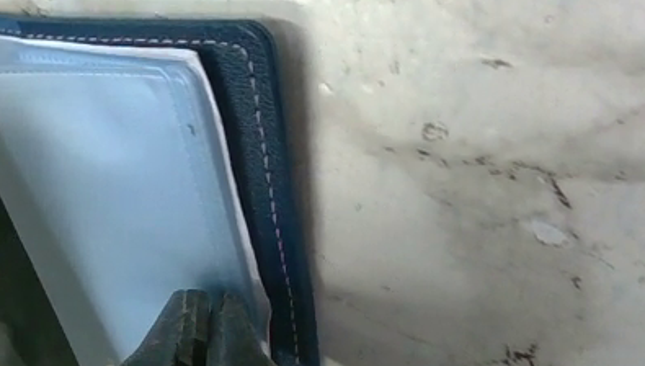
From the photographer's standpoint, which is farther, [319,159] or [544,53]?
[319,159]

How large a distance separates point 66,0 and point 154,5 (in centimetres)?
2.3

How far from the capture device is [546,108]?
10.5 centimetres

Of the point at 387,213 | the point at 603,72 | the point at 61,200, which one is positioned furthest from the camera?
the point at 61,200

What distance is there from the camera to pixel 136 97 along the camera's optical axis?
0.130m

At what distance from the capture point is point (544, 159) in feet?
0.355

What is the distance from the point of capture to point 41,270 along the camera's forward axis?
0.539ft

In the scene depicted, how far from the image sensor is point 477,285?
122mm

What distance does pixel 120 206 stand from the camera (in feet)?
0.469

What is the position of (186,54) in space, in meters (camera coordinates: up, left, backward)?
(0.022, 0.024, -0.123)

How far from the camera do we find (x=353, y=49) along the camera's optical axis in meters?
0.116

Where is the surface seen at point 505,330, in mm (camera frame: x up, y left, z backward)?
(-25, -31, -124)

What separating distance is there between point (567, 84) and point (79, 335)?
0.128 m

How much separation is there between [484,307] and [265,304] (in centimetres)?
4.3

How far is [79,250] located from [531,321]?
0.316 ft

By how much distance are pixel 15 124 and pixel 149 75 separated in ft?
0.129

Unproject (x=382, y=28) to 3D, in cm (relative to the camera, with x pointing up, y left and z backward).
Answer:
(2.4, -0.9, -11.2)

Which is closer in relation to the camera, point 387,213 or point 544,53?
point 544,53

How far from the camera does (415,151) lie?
0.386 feet

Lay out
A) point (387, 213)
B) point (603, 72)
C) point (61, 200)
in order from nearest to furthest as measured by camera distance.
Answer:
point (603, 72), point (387, 213), point (61, 200)

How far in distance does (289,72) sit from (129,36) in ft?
0.104

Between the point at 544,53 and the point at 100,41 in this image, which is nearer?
the point at 544,53

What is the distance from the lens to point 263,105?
0.123 metres
